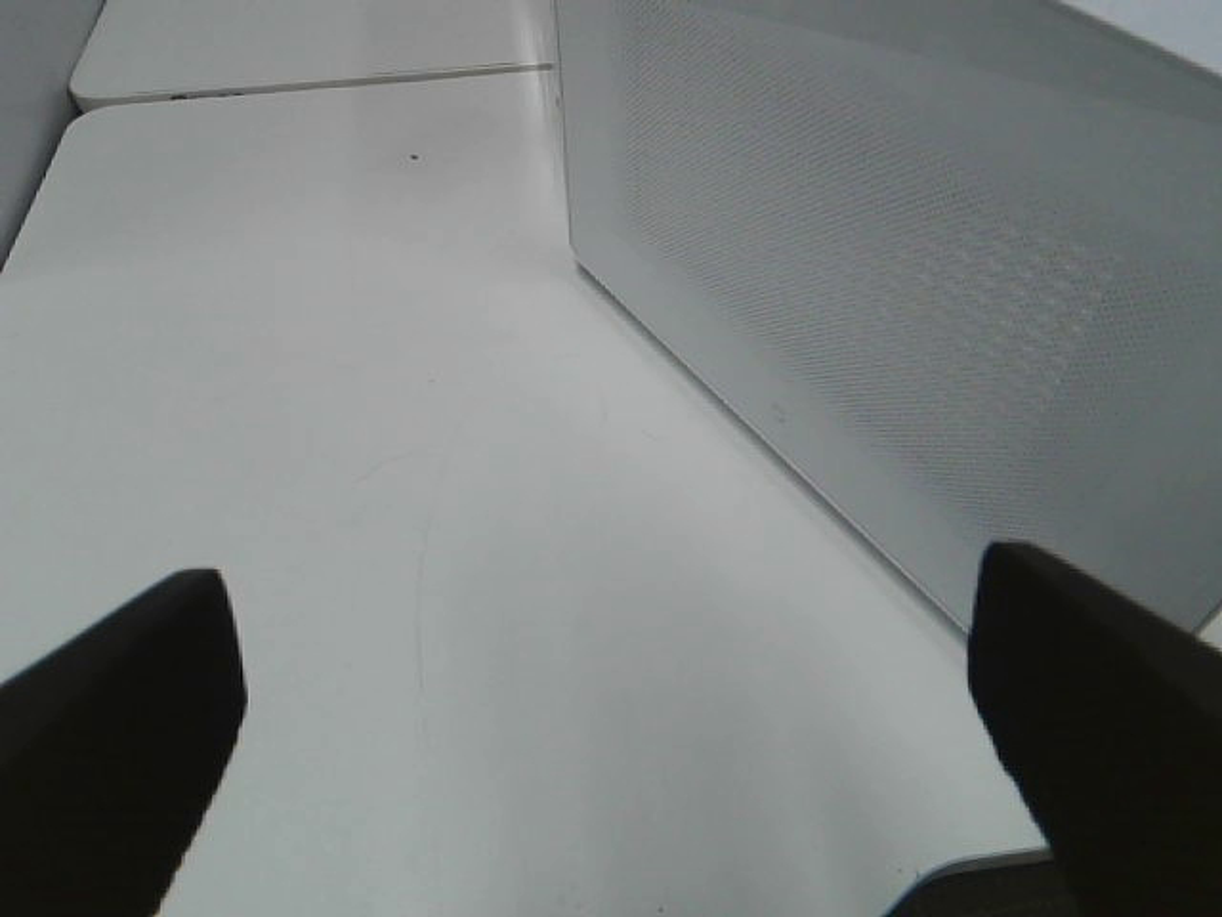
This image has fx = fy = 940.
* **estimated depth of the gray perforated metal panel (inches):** 11.7
